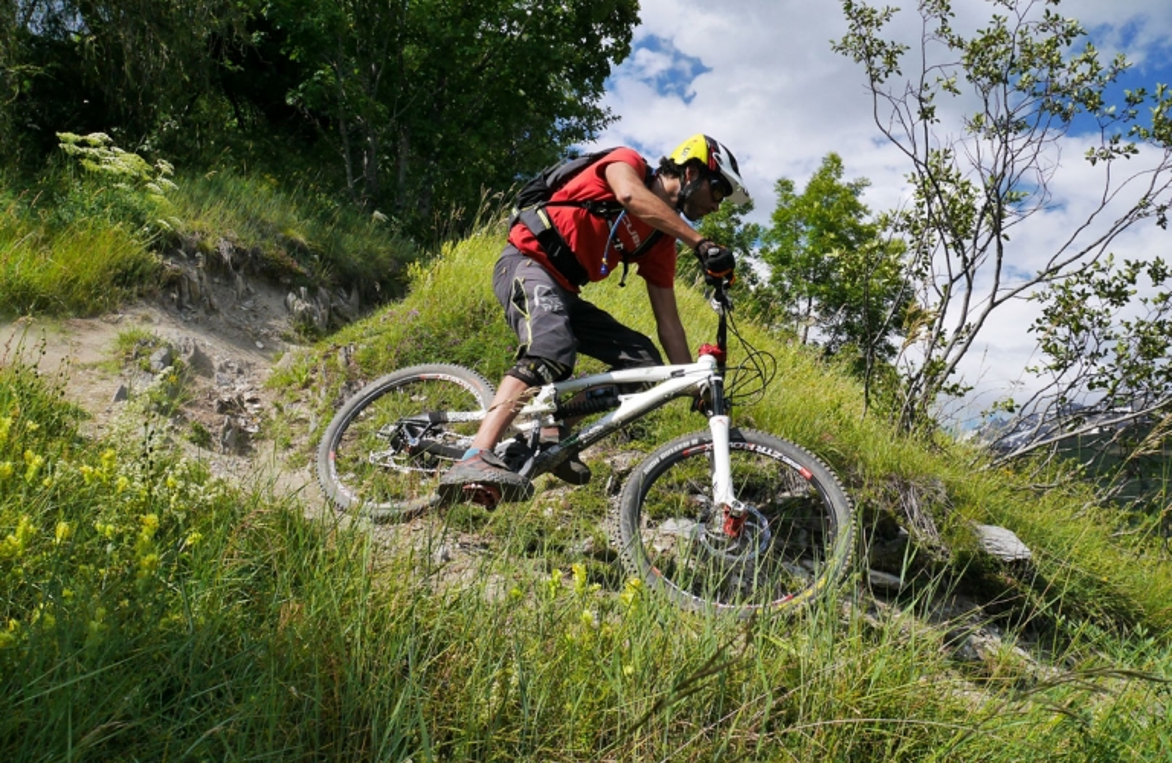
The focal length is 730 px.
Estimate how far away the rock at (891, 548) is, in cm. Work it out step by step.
Edge pixels: (899, 527), (899, 572)
True size ≈ 28.1 cm
Size in the image = 572 − 527 = 45 px
Depth = focal length × true size ÷ size in the image = 730 × 28.1 ÷ 45 = 455.8 cm
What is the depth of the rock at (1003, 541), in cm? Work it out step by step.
Edge pixels: (976, 530), (1031, 556)
True size ≈ 37.3 cm
Size in the image = √((1031 − 976)² + (556 − 530)²) = 61 px
Depth = focal length × true size ÷ size in the image = 730 × 37.3 ÷ 61 = 446.4 cm
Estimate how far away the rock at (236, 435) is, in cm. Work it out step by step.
Edge pixels: (231, 416), (231, 454)
True size ≈ 28.9 cm
Size in the image = 454 − 416 = 38 px
Depth = focal length × true size ÷ size in the image = 730 × 28.9 ÷ 38 = 555.2 cm
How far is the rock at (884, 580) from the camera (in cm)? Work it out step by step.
Edge pixels: (866, 576), (901, 585)
True size ≈ 21.8 cm
Size in the image = √((901 − 866)² + (585 − 576)²) = 36 px
Depth = focal length × true size ÷ size in the image = 730 × 21.8 ÷ 36 = 442.1 cm
